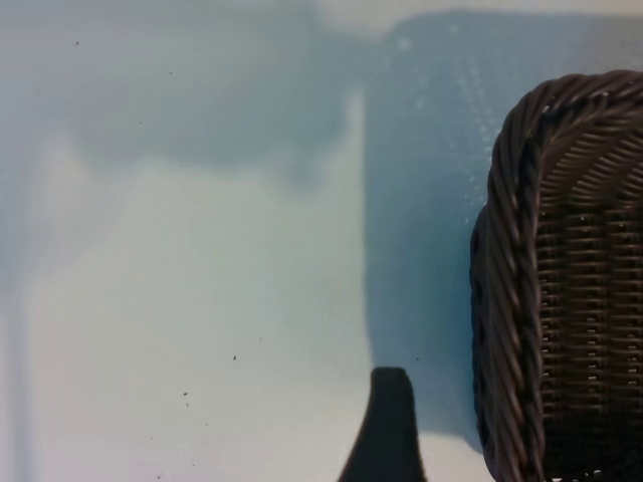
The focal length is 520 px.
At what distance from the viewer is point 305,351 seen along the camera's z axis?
0.171 meters

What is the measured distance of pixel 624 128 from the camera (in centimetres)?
14.6

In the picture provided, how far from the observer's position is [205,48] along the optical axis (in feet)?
0.543

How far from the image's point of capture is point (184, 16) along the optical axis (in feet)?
0.539

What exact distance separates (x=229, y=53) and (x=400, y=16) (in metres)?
0.058

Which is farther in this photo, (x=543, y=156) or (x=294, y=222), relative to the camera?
(x=294, y=222)

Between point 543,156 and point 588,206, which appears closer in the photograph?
point 543,156

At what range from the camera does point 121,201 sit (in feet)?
0.534

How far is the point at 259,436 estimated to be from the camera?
17.0 cm

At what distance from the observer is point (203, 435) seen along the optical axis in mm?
168

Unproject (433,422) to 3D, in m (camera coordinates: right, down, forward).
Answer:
(0.036, 0.066, 0.177)

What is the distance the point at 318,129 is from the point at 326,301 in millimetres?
57

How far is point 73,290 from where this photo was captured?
0.162m

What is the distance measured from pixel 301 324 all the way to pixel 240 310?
0.020m

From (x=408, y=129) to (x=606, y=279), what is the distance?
8.1 cm

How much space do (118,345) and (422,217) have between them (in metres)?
0.106

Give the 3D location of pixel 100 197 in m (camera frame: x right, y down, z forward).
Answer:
(-0.070, -0.009, 0.162)

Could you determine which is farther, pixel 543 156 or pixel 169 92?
pixel 169 92

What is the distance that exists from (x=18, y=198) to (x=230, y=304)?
0.235 feet

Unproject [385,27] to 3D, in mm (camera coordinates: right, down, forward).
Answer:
(19, -66, 172)

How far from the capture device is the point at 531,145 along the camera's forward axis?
0.432 feet
